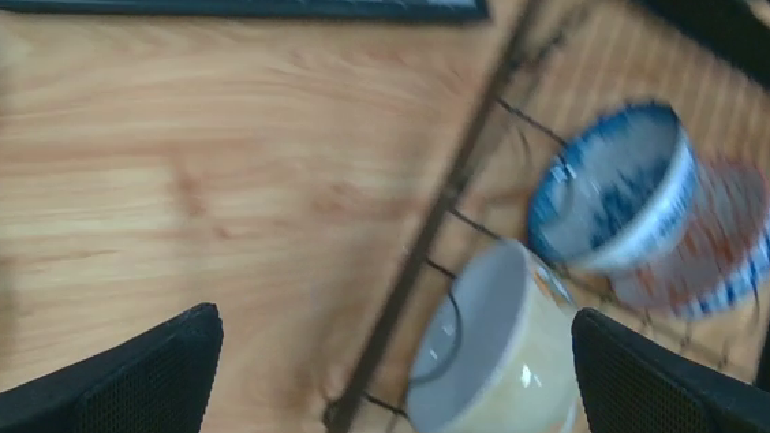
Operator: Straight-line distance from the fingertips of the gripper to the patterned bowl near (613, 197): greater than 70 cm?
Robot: No
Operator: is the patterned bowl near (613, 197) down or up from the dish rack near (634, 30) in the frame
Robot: down
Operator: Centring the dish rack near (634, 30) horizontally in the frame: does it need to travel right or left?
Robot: left
